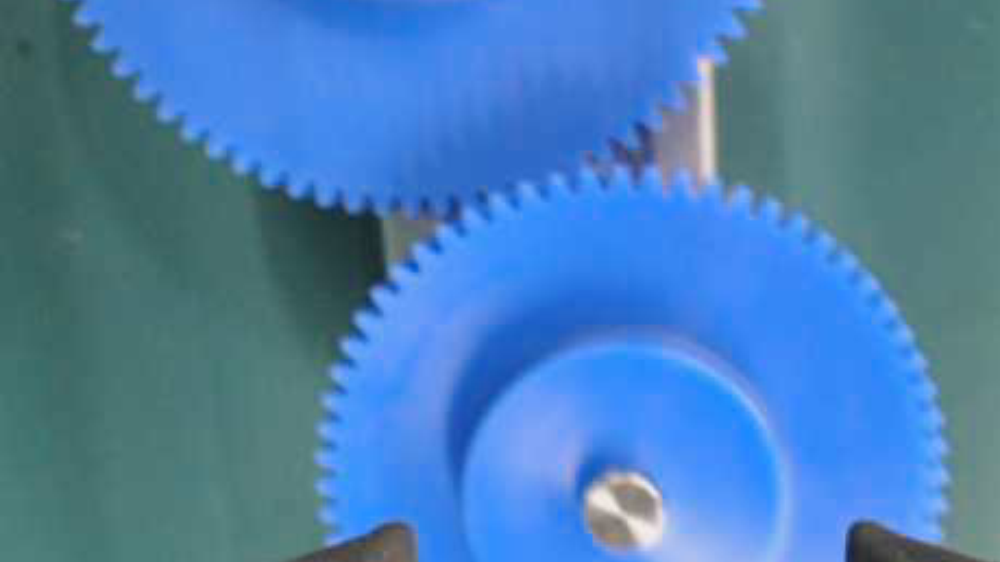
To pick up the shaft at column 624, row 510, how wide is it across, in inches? 0.5 in
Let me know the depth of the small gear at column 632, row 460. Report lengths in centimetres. 21.4 cm
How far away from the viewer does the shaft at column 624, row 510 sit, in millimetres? 213 mm
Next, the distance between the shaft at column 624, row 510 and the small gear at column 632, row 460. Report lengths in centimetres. 0.8 cm
